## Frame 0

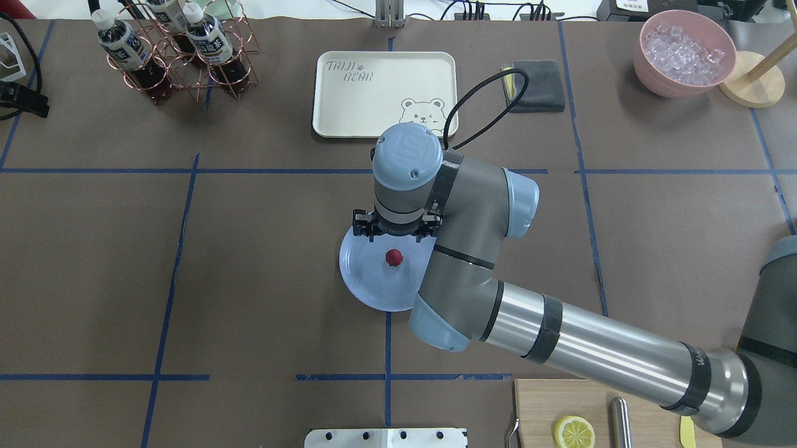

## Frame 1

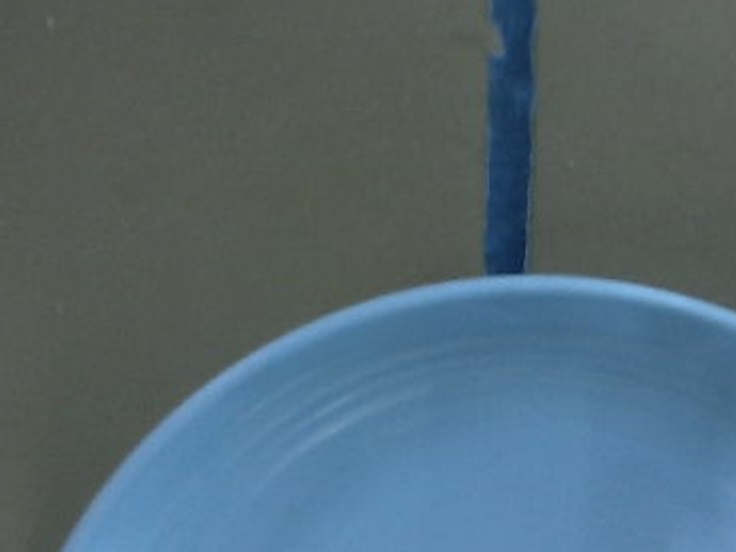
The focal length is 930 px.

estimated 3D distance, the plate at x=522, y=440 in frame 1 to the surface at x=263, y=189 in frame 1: 2.8 inches.
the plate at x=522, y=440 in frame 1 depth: 7.2 inches.
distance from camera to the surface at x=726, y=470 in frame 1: 7.0 inches.
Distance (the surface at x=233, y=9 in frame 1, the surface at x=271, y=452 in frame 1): 3.5 inches.
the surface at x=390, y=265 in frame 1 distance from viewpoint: 7.4 inches.
